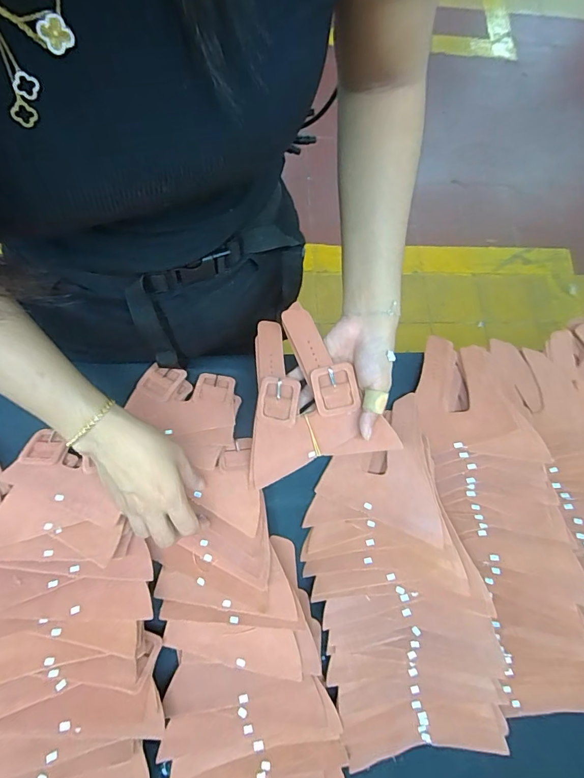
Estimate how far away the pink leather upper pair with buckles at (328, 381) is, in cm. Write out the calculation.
Opposite edges: (296, 302), (295, 471)
Actual size ≈ 18.7 cm
Apparent size = √((296 - 295)² + (471 - 302)²) = 169 px
Focal length ≈ 410 px
Depth = focal length × actual size / apparent size = 410 × 18.7 / 169 = 45.4 cm
